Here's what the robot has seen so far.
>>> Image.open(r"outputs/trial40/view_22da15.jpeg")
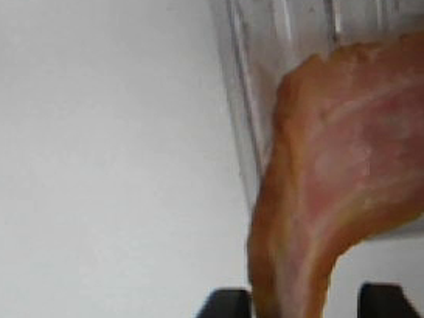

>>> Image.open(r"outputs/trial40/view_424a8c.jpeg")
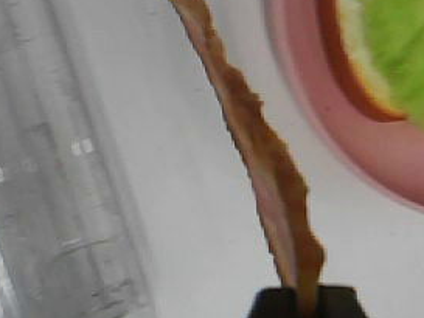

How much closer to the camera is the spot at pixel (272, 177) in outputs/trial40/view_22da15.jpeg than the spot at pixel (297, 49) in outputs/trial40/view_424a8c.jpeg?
22.6 cm
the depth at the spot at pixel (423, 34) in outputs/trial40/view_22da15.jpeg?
Approximately 15.3 cm
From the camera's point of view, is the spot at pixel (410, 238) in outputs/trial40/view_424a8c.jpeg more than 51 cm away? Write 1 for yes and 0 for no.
0
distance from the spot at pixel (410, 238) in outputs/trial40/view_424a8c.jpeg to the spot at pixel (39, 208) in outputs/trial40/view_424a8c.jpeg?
Approximately 17.7 cm
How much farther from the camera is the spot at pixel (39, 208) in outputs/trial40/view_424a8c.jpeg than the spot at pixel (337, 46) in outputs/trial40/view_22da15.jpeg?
18.3 cm
